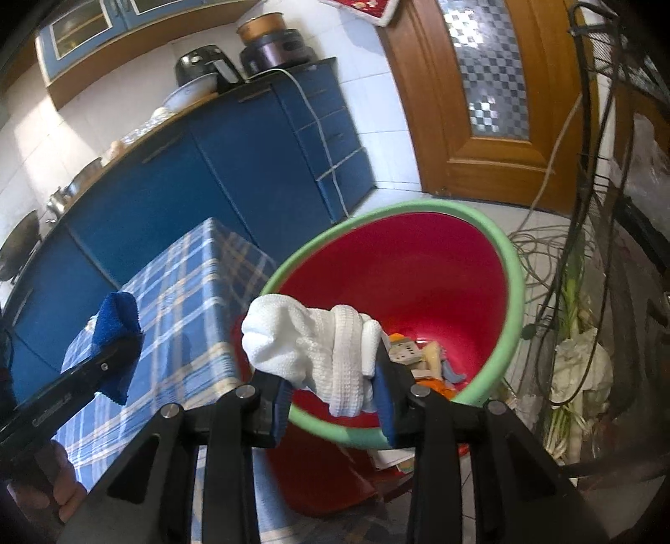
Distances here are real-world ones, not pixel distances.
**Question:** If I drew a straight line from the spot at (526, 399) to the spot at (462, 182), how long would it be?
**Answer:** 92.5 cm.

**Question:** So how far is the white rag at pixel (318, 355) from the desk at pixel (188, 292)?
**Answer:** 24.8 cm.

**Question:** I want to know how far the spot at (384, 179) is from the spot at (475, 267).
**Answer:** 123.4 cm.

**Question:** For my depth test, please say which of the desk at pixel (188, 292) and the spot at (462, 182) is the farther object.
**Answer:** The spot at (462, 182).

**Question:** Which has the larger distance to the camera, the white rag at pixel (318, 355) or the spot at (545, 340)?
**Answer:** The spot at (545, 340).

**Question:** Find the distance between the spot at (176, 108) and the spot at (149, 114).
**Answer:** 47.4 cm.

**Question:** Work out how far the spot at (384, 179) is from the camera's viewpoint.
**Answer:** 134.2 cm.

